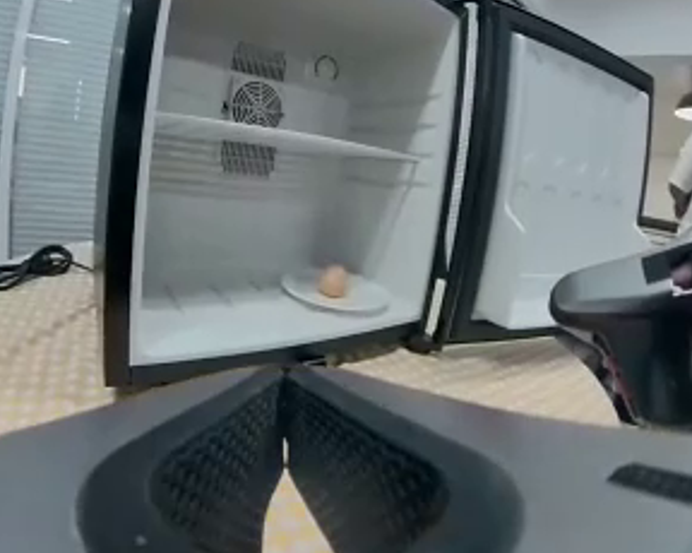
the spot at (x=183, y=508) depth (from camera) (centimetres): 7.0
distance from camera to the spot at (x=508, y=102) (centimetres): 42.7
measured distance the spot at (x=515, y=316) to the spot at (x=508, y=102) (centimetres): 27.1
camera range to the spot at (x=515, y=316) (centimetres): 46.8
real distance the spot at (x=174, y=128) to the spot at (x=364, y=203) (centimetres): 33.1
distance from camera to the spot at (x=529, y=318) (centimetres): 47.9
